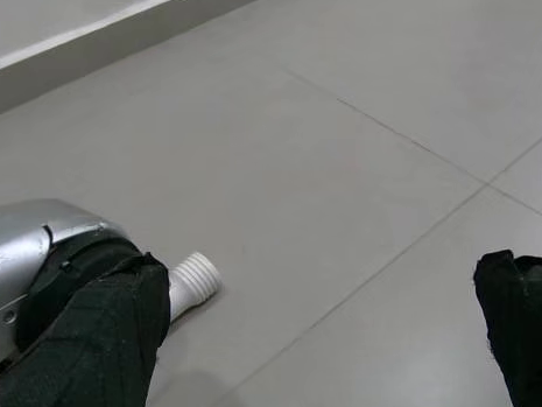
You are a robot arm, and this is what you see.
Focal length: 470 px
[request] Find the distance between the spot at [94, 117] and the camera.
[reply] Roughly 33.1 inches
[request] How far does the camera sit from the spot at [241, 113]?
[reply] Roughly 31.6 inches
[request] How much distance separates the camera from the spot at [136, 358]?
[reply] Roughly 3.3 inches
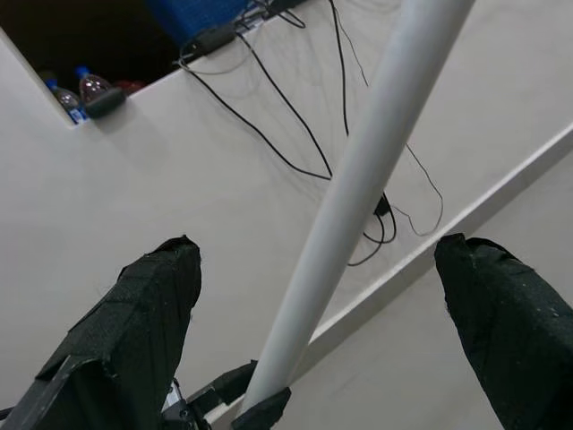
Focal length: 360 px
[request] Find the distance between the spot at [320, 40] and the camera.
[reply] Roughly 32.2 inches
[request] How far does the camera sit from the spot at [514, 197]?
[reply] Roughly 42.9 inches
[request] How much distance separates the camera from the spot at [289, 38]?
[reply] Roughly 31.3 inches
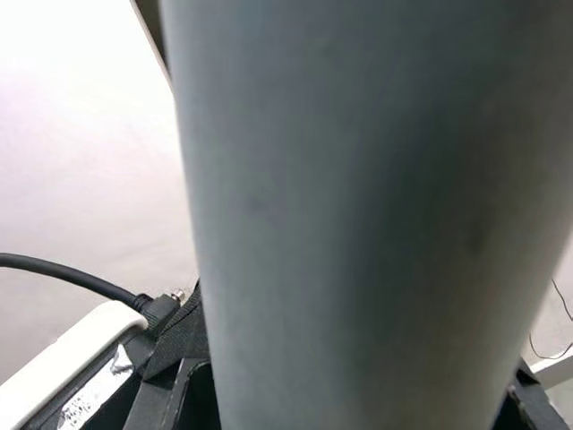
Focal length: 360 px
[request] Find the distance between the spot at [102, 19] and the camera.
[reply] Roughly 25.9 inches
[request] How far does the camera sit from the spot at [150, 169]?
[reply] Roughly 27.9 inches
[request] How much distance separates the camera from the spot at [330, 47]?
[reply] Roughly 1.9 inches
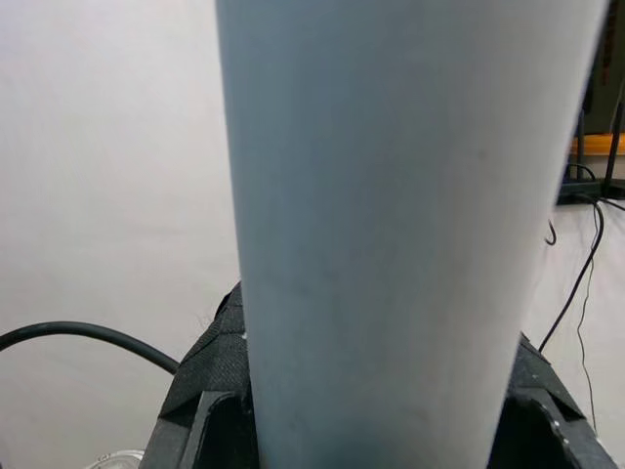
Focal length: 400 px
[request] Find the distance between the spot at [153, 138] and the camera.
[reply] Roughly 25.3 inches
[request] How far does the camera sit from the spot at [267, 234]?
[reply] Roughly 2.3 inches
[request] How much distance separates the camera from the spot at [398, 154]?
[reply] Roughly 1.9 inches
